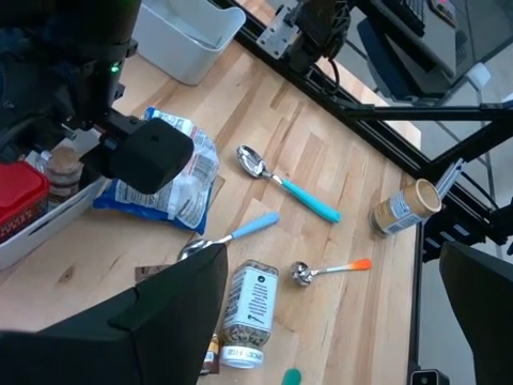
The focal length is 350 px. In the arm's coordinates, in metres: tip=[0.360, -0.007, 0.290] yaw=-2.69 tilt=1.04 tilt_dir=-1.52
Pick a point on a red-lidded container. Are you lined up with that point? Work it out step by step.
Red-lidded container: at (3, 203)
Where the gripper would land, going straight down: (137, 363)
Gap right in the image: about -0.131 m
Gap up in the image: about 0.088 m
Image right, in the arm's axes = (cos(yaw), sin(yaw)) = (cos(-2.69), sin(-2.69)) = (-0.900, -0.436)
Image up, in the arm's axes = (-sin(yaw), cos(yaw)) = (0.436, -0.900)
Move = gap right * image right + gap up * image up = -0.131 * (-0.900, -0.436) + 0.088 * (0.436, -0.900) = (0.156, -0.022) m
Goal = tip + move = (0.360, -0.007) + (0.156, -0.022) = (0.516, -0.029) m
Length of the move = sqrt(0.156^2 + (-0.022)^2) = 0.158 m
Lined up (within 0.02 m)? 0.158 >= 0.02, so no
